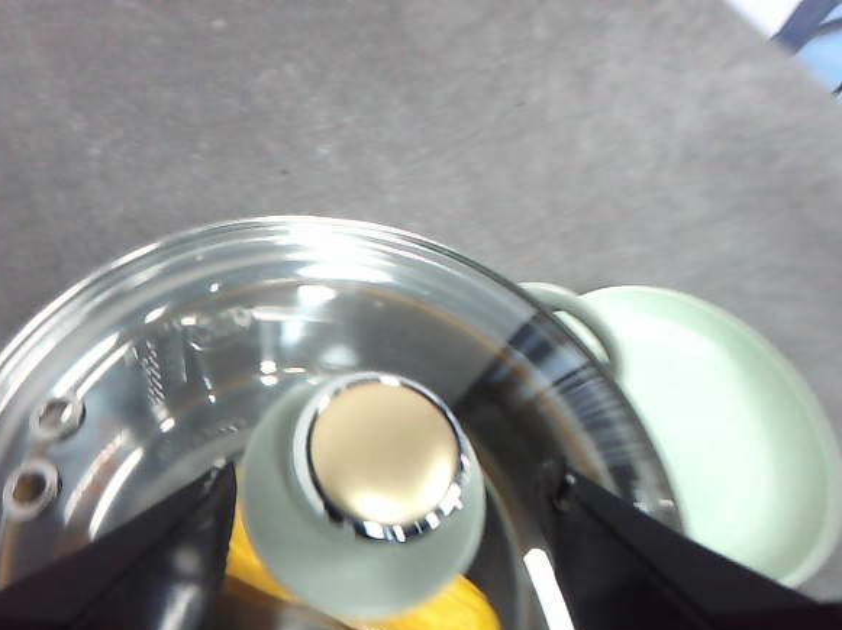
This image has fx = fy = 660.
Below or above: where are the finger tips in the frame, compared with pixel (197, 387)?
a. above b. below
b. below
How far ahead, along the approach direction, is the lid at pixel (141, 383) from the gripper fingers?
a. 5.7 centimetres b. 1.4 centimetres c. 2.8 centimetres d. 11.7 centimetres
d. 11.7 centimetres
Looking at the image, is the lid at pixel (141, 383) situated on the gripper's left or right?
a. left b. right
a. left
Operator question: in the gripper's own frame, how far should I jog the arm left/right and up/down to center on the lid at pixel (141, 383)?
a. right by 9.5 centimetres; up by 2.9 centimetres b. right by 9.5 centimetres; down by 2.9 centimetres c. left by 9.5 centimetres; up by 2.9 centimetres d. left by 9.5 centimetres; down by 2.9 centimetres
d. left by 9.5 centimetres; down by 2.9 centimetres
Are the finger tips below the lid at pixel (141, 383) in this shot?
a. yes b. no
a. yes
